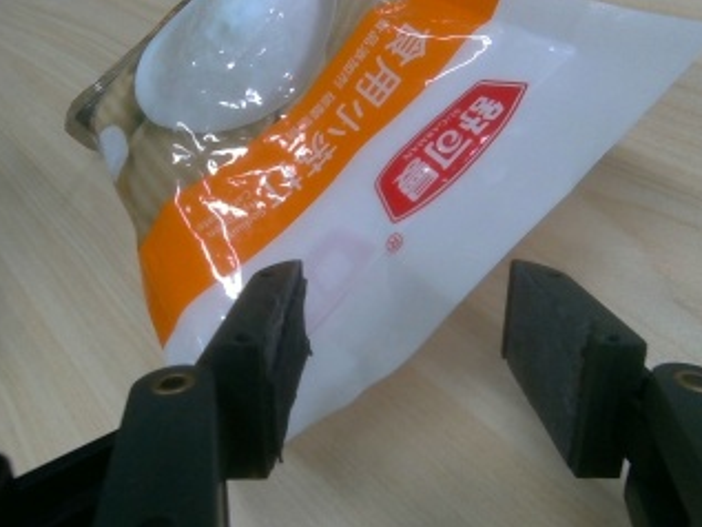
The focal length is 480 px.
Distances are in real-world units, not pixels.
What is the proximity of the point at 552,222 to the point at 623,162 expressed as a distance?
0.026m

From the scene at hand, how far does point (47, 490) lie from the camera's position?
0.062 m

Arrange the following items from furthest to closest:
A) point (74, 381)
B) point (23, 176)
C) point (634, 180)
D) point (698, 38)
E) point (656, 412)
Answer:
point (23, 176), point (74, 381), point (634, 180), point (698, 38), point (656, 412)

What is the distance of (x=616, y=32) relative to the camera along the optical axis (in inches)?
4.61

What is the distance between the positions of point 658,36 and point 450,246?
0.070m

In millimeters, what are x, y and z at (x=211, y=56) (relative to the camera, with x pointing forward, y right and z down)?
(185, -53, -80)

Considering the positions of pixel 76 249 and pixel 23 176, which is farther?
pixel 23 176

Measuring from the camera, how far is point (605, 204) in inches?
5.20

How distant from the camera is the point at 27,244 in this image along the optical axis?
226 millimetres

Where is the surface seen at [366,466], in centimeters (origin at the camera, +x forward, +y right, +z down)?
(13.2, 0.4, 5.6)

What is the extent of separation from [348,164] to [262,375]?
9.0 centimetres

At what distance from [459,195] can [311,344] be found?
52mm

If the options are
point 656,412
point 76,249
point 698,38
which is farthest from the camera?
point 76,249

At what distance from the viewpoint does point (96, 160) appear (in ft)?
0.753

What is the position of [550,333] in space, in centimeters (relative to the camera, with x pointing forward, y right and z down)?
(8.2, 3.4, 1.2)

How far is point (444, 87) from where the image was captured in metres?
0.138

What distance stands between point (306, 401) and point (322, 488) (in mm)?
44

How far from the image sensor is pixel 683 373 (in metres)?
0.066

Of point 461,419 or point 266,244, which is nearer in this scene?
point 461,419

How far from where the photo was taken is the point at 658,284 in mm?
120

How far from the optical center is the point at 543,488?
0.114 m

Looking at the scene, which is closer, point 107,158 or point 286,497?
point 286,497

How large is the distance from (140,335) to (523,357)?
14.2 cm
